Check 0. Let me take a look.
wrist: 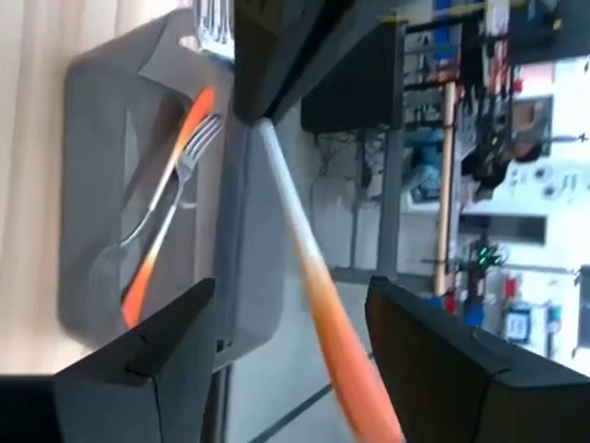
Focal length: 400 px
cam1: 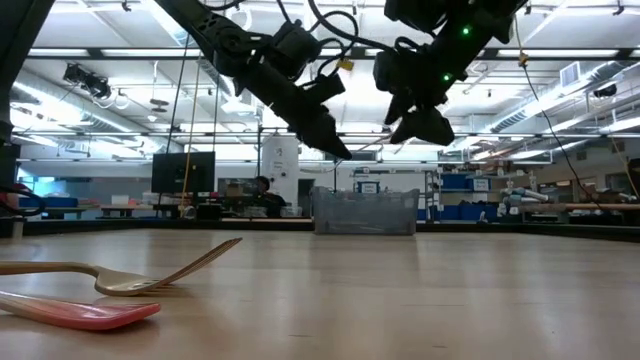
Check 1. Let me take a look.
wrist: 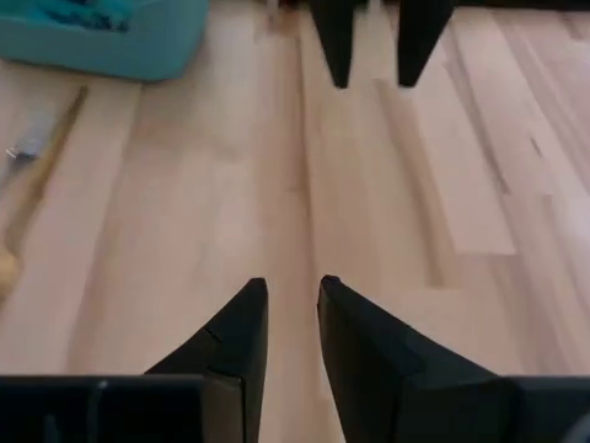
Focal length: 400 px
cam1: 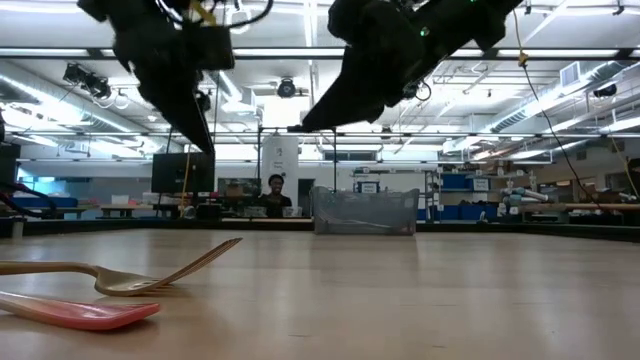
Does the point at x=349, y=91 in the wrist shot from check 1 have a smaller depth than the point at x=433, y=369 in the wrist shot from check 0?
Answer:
no
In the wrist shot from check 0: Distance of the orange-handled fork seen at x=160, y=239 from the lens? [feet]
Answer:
0.9
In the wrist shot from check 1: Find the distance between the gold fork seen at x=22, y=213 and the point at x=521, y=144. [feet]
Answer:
1.2
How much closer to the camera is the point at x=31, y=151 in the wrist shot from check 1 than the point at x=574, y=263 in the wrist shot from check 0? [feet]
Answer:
10.7
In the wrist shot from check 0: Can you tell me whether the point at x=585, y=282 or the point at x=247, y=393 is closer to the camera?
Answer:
point at x=247, y=393
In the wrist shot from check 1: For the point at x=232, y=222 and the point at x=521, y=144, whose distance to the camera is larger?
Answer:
point at x=521, y=144
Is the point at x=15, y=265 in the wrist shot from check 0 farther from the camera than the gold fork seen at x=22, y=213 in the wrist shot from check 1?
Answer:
no
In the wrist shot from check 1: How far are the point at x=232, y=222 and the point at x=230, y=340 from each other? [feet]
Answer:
0.7
